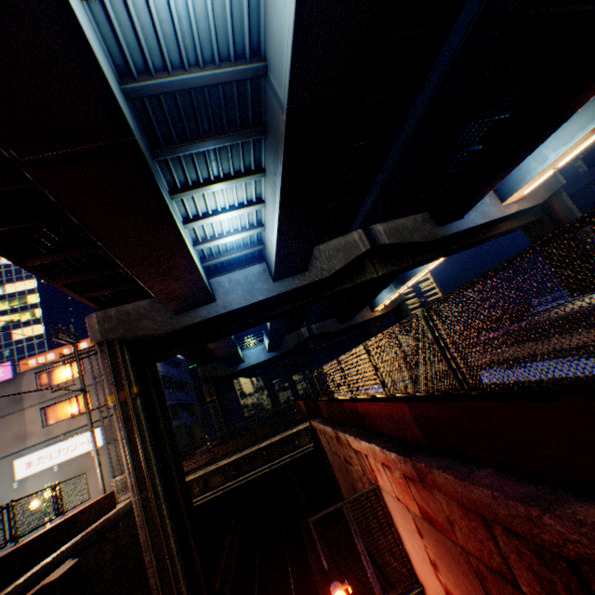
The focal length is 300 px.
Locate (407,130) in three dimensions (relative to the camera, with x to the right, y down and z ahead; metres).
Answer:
(5.18, -7.85, 13.99)

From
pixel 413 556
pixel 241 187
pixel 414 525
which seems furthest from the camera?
pixel 241 187

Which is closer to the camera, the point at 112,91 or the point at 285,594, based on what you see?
the point at 112,91

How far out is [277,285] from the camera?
1661 cm

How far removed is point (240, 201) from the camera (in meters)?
11.8

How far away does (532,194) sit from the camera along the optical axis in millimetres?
20875

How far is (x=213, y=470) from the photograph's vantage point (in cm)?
1593

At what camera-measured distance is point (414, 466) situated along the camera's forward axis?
5039 millimetres

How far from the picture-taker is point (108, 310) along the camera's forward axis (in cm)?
1519

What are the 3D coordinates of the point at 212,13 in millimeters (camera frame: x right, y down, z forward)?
(-1699, -5672, 5941)

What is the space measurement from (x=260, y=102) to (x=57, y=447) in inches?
1125

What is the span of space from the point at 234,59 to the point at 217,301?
11091mm

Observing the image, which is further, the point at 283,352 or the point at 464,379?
the point at 283,352

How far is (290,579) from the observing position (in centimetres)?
1634

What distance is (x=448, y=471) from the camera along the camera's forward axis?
4090mm

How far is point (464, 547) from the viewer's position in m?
4.67

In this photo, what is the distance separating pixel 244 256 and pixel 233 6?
34.8 feet

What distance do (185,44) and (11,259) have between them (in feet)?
29.1

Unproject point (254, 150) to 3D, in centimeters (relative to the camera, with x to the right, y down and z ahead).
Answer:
(-141, -481, 972)

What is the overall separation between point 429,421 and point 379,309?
42092 millimetres

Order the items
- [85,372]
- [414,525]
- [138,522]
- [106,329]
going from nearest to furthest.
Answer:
[414,525] → [138,522] → [106,329] → [85,372]

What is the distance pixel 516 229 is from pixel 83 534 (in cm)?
3030

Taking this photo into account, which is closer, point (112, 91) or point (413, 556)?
point (112, 91)
